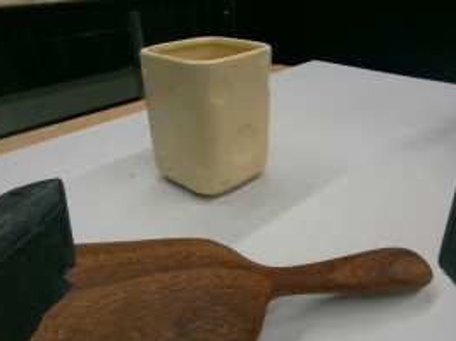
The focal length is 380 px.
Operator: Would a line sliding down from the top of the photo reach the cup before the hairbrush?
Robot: yes
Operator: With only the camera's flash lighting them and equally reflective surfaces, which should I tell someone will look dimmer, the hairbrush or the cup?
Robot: the cup
